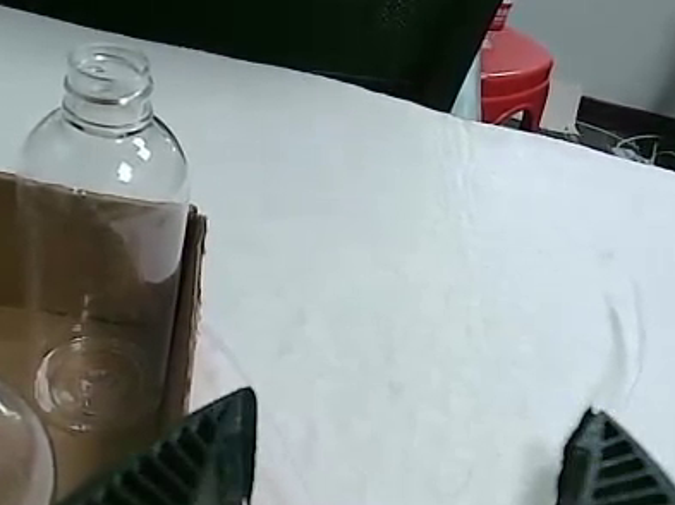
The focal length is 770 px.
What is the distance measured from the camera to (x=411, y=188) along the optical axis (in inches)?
14.47

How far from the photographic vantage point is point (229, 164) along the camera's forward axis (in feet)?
1.148

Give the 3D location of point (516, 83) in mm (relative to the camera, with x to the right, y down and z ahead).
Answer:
(287, -271, 1286)

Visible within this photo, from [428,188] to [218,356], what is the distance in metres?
0.152

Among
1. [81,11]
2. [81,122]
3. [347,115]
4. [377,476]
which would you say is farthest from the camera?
[81,11]

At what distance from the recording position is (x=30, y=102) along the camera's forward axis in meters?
0.353

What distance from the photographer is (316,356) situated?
0.893 feet

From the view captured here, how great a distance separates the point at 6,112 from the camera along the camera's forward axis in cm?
34.3

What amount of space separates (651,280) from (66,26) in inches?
12.45

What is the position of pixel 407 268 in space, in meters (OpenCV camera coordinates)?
(0.029, 0.007, 0.321)

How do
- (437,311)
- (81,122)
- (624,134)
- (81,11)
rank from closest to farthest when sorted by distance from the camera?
(81,122)
(437,311)
(81,11)
(624,134)

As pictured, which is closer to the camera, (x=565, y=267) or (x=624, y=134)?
(x=565, y=267)

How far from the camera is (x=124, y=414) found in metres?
0.225

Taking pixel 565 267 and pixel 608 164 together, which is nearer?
pixel 565 267

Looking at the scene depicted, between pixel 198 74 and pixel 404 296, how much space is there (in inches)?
6.81

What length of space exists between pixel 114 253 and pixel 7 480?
0.078m

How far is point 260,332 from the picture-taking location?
27.5 cm

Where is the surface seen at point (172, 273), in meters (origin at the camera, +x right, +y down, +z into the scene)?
(-0.043, 0.006, 0.200)

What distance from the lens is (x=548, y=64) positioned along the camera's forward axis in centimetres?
131.5

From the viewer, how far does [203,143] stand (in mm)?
357

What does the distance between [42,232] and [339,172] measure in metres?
0.199

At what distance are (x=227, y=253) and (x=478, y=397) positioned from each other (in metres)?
0.110

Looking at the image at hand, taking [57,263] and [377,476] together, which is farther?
[377,476]
